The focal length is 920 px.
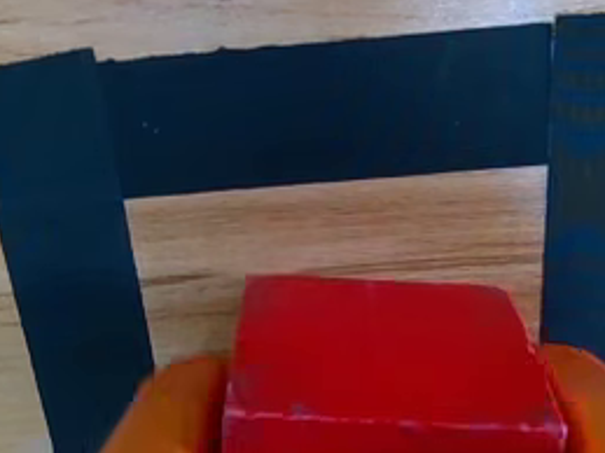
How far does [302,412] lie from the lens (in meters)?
0.104

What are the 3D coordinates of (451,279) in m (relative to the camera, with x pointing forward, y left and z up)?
(0.141, -0.023, -0.008)

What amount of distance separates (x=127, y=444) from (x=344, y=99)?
2.21 inches

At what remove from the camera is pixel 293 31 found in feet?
0.422

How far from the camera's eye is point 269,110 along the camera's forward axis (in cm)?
13.3

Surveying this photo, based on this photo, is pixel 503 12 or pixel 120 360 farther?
pixel 120 360

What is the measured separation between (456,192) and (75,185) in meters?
0.056

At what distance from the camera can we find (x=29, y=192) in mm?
138

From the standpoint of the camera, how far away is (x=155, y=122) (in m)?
0.134

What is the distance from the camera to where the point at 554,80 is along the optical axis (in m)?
0.130

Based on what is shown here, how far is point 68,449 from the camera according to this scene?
0.154 meters

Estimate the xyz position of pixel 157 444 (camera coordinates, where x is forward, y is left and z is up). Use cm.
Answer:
(11.1, 1.8, -2.7)

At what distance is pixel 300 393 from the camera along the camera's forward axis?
108 millimetres

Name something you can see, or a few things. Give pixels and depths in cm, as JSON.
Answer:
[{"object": "red cube", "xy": [379, 435], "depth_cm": 10.3}, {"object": "black tape square", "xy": [321, 115], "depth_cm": 13.3}]

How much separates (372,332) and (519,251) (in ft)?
0.102

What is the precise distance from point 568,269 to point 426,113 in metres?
0.033
